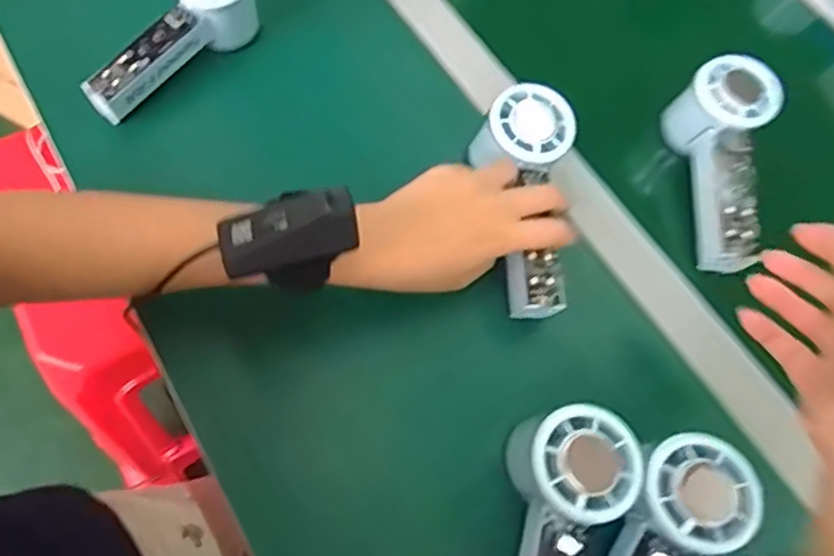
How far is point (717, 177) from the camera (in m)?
0.443
